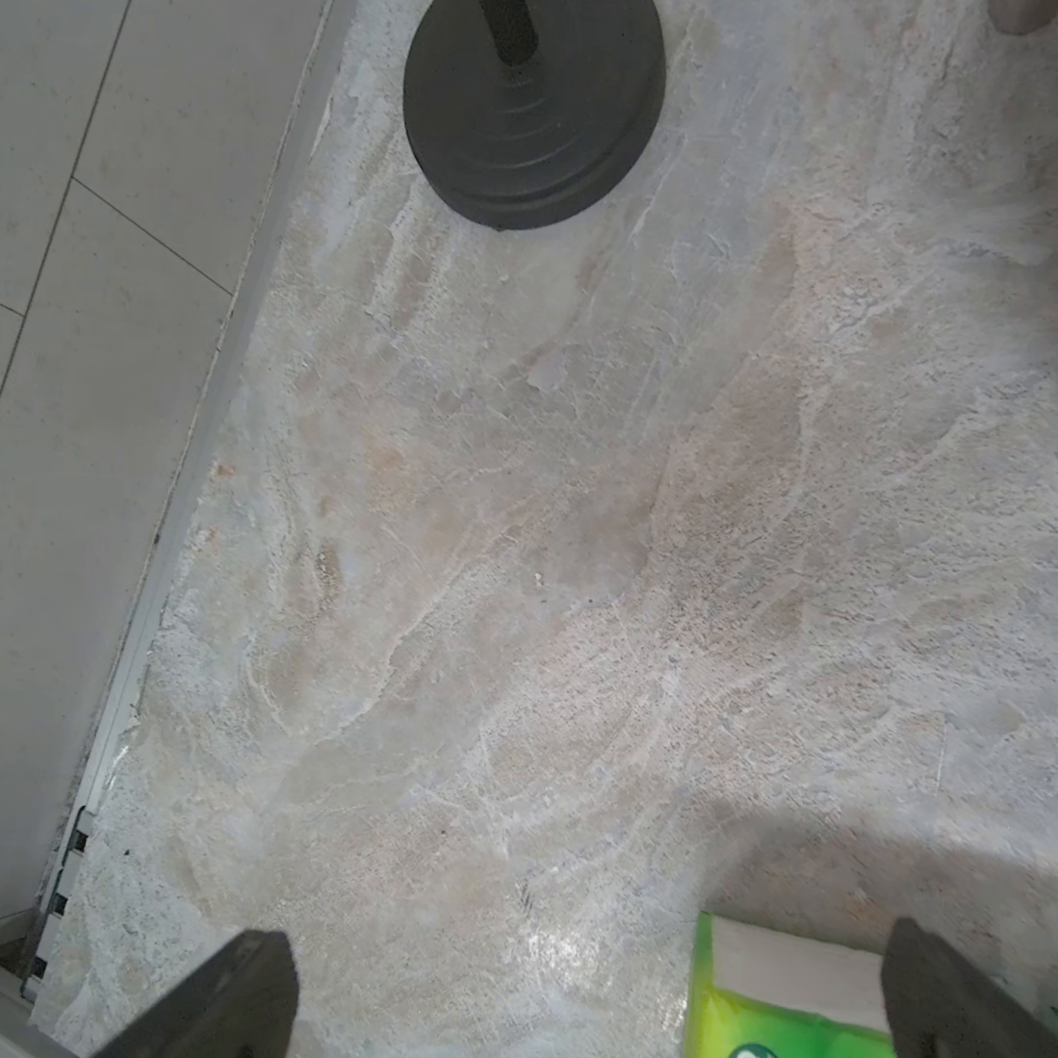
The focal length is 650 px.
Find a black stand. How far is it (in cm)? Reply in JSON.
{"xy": [536, 68], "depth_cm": 25.5}
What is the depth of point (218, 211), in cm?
31.8
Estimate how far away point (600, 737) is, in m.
0.24
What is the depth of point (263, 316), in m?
0.30
